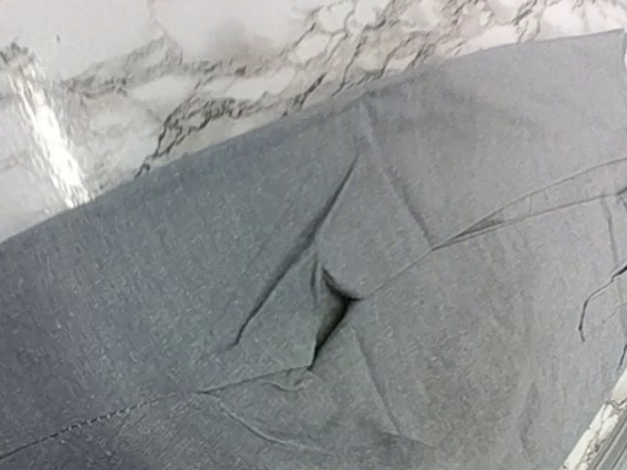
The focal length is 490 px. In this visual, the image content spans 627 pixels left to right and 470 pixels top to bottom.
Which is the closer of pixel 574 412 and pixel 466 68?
pixel 466 68

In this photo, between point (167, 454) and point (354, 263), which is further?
point (354, 263)

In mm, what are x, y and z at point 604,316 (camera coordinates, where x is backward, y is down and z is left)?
(-289, 51, -198)

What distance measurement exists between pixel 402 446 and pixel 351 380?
4.3 centimetres

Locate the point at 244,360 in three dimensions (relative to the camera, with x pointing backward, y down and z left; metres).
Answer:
(-0.162, 0.043, 0.023)

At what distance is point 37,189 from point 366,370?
0.447 feet

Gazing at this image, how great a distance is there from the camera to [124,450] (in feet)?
0.47

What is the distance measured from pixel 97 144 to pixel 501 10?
247 mm

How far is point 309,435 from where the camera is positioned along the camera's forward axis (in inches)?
6.85

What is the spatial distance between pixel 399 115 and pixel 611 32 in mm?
299

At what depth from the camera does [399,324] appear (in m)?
0.19

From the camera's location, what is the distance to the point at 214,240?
6.17 inches

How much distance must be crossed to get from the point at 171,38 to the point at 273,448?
0.16 m

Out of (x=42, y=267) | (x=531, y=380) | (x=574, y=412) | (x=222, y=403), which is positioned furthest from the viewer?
(x=574, y=412)

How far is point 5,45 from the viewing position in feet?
0.45

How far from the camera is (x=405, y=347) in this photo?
7.67 inches

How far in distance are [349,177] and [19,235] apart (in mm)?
116

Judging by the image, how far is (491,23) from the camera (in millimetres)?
262

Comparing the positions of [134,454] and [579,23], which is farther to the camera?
[579,23]

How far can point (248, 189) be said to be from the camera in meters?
0.16

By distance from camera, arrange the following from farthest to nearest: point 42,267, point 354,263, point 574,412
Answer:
point 574,412 → point 354,263 → point 42,267

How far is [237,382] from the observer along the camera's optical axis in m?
0.16

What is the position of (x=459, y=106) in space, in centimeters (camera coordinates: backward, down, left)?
(-21.6, -6.0, -6.7)
